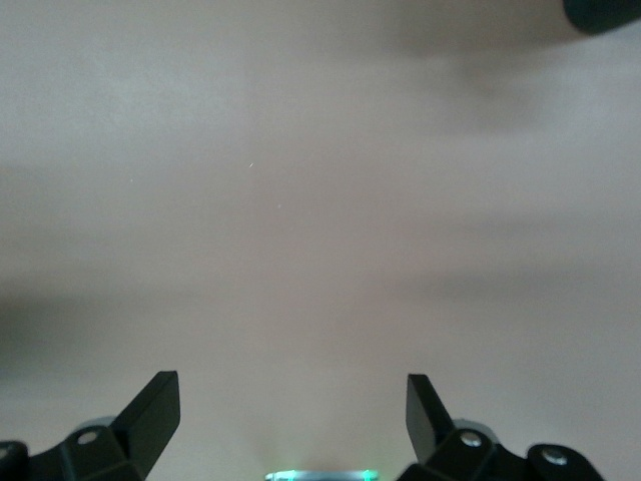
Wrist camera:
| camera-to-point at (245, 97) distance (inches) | 20.1 |
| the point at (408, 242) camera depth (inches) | 22.0 |
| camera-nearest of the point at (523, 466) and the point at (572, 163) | point at (523, 466) |
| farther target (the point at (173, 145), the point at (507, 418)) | point at (507, 418) |
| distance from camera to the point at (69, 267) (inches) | 22.9 |
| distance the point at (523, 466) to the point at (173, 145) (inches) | 21.1 |
